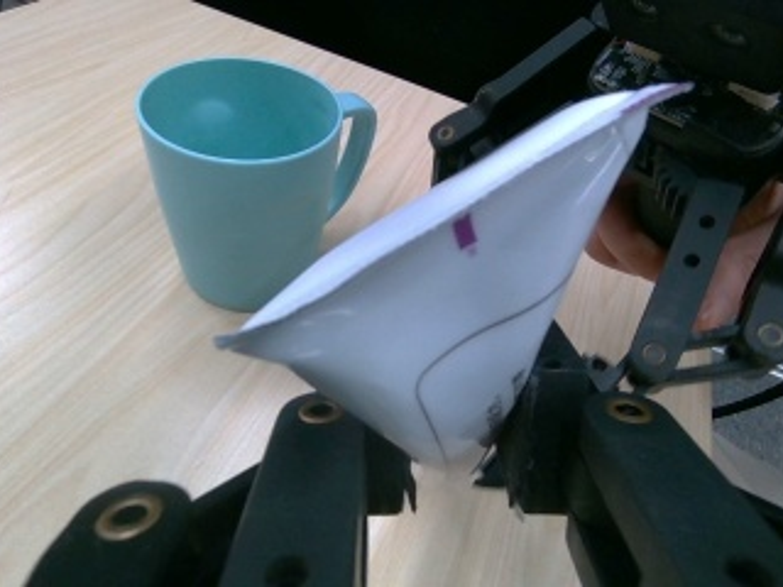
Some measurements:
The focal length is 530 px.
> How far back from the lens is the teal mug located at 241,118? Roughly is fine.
About 27 centimeters
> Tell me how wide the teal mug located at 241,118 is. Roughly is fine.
About 9 centimeters
